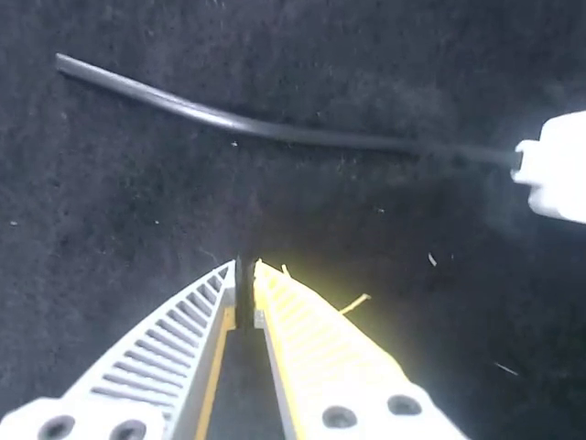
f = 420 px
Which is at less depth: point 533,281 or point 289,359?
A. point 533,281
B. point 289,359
B.
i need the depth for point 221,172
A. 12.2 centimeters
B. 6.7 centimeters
A.
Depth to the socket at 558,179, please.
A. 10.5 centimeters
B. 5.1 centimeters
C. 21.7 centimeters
A.
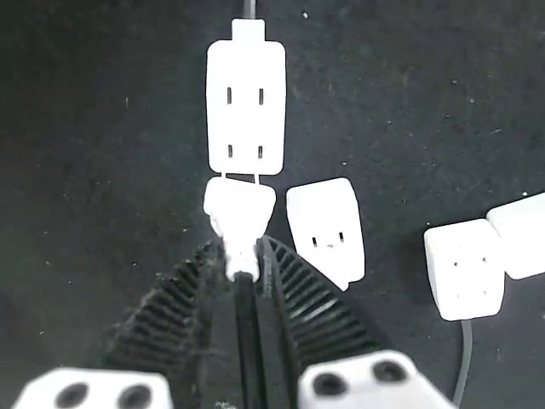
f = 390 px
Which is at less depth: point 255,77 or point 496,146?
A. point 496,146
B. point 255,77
B.
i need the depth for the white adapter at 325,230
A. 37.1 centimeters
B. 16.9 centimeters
B.
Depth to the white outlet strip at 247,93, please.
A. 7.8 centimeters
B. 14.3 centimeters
B.
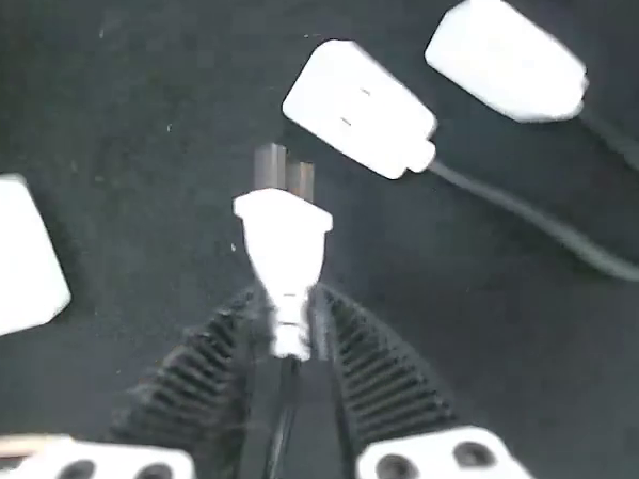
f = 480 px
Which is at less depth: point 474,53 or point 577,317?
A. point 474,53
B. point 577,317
A.
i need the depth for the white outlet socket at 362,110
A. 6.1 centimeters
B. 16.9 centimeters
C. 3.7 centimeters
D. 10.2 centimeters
B.
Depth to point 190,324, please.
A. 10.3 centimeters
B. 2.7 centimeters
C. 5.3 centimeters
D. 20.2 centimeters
D.
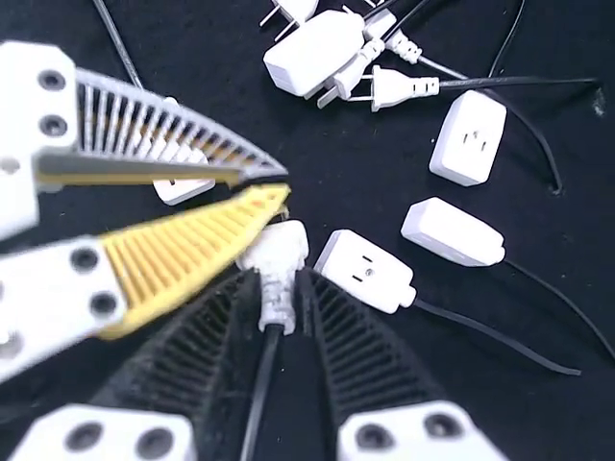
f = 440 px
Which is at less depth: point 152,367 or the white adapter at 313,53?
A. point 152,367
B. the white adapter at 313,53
A.
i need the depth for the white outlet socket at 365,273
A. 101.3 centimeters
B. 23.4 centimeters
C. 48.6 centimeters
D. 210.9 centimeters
B.
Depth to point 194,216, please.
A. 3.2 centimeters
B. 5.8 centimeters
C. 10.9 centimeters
C.
